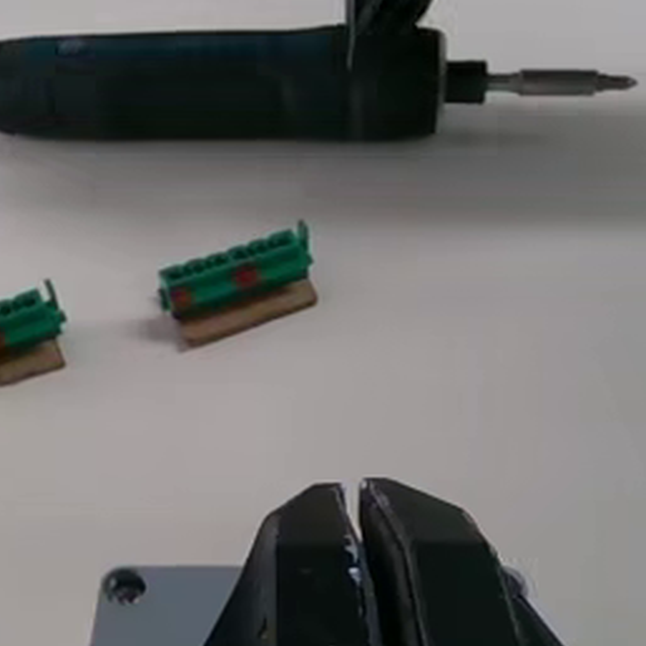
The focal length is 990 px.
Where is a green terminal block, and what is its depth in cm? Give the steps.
Position in the image: (209, 285)
Edge pixels: (158, 300), (308, 249)
Size in the image = √((308 − 158)² + (300 − 249)²) = 158 px
Real size ≈ 5.0 cm
Distance from the camera = focal length × real size / size in the image = 990 × 5.0 / 158 = 31.3 cm
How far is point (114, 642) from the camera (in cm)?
18.1
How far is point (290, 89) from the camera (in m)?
0.352
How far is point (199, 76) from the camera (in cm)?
35.5
